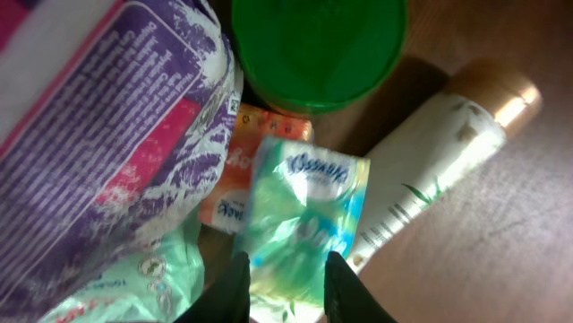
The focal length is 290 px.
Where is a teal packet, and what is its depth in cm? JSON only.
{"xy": [309, 178], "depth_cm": 12.8}
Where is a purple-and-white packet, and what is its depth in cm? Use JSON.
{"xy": [122, 74], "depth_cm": 6.5}
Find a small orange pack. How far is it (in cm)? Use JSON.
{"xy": [260, 122], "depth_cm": 16.1}
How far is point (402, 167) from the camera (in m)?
0.16
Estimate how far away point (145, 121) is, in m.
0.07
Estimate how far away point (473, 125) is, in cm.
15.1
